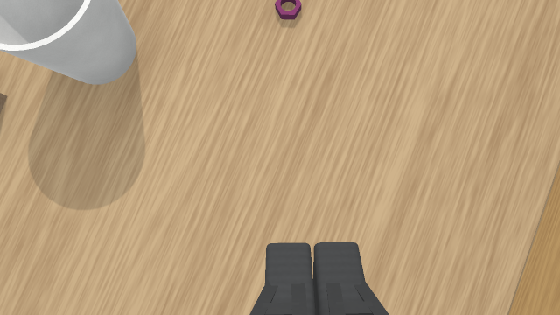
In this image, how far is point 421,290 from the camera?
1.038ft

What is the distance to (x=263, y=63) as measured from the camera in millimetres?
339

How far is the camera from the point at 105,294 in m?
0.321

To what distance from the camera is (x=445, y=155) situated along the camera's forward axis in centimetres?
32.7

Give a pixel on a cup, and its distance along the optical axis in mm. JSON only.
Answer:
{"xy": [77, 45], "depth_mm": 260}

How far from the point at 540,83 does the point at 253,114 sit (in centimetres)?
19.7

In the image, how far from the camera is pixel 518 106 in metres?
0.331

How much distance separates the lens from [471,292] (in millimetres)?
315

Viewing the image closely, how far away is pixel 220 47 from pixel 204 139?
6.6cm

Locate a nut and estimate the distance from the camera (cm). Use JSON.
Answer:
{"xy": [287, 13], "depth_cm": 33.4}

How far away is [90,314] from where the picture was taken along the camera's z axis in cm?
32.0

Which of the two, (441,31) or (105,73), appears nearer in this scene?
(105,73)

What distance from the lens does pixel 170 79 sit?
0.339 metres

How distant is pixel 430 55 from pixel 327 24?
7.4 centimetres

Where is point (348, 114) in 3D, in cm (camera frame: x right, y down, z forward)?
(4.7, -3.0, 33.3)

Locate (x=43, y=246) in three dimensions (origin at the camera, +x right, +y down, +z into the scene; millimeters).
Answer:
(-158, 59, 326)

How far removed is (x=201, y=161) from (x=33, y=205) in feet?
0.385
